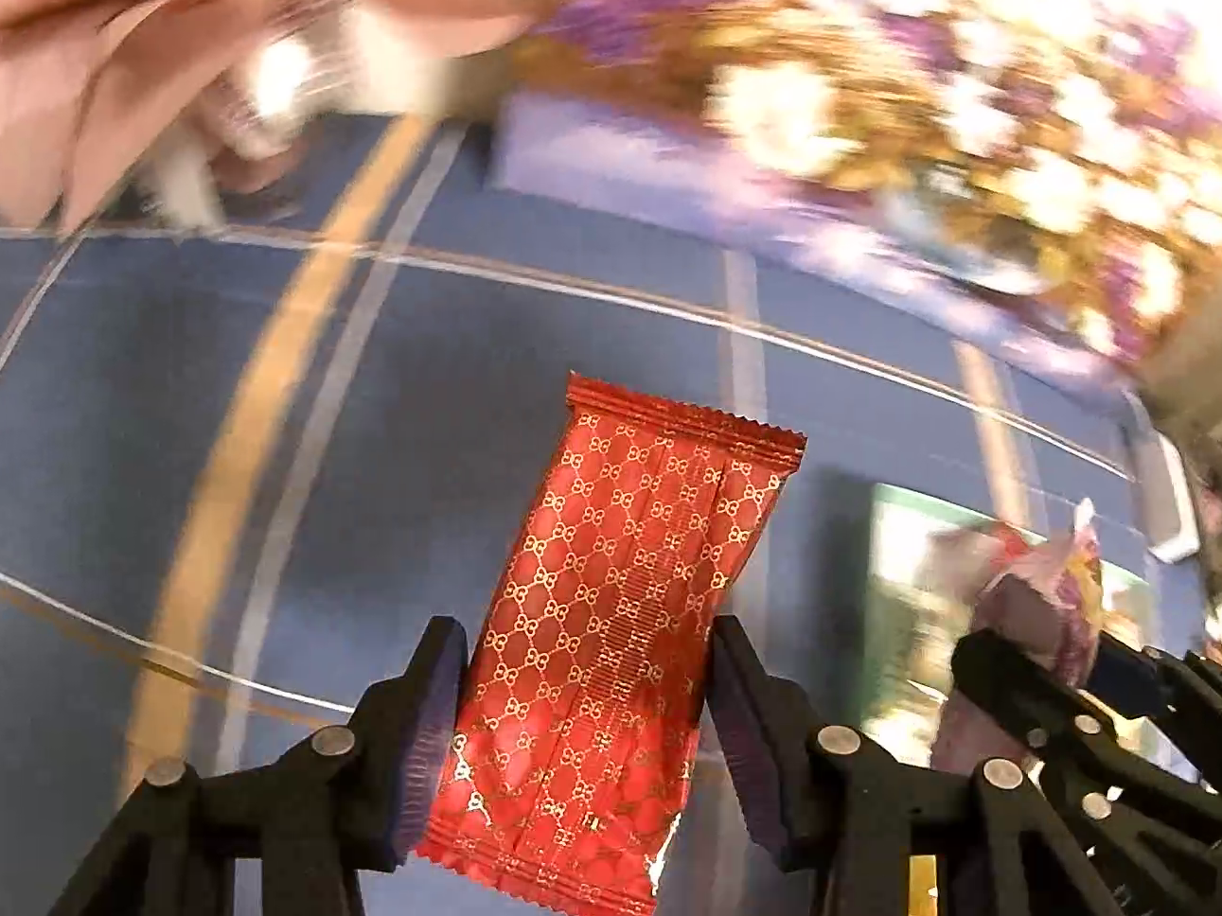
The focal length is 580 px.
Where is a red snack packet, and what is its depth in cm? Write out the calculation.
Pixel: (629, 618)
Edges: (489, 612), (703, 682)
Apparent span = sqrt((703 - 489)^2 + (682 - 612)^2) = 225 px
Actual span: about 4.5 cm
Depth = focal length * actual span / apparent span = 580 * 4.5 / 225 = 11.6 cm
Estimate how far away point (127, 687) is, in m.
0.181
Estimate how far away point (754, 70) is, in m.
0.247
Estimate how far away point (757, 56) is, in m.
0.240
